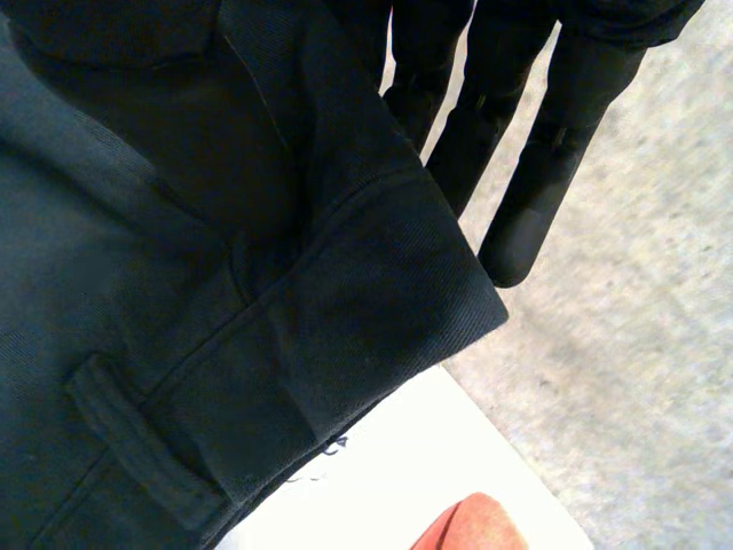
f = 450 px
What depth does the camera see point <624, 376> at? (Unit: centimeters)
approximately 58cm

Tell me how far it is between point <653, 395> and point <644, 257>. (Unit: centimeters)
approximately 18cm

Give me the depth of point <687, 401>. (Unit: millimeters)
approximately 555mm

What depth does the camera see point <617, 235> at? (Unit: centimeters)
approximately 56cm

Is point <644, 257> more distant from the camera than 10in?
yes

